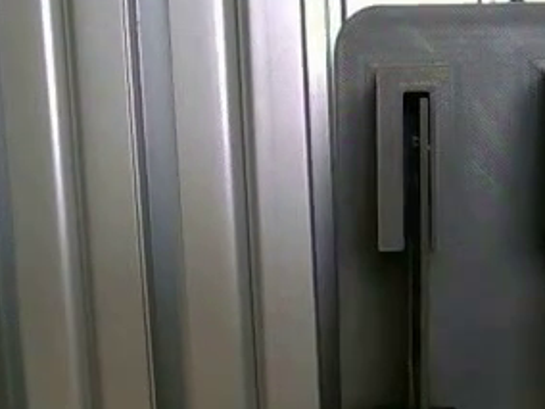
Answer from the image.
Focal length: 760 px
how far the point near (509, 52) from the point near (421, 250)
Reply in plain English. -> Roughly 4.7 centimeters in a straight line.
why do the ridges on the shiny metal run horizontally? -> They don't, the ridges on the shiny metal run roughly vertically.
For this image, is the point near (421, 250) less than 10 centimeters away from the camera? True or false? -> False.
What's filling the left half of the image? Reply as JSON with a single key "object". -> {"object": "ribbed silvery metal surface with vertical ridges"}
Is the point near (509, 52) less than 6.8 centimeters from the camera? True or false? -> False.
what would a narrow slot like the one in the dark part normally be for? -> A slot like that normally holds or guides something thin that slides into it.
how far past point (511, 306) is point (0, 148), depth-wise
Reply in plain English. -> Something like 2.5 centimeters.
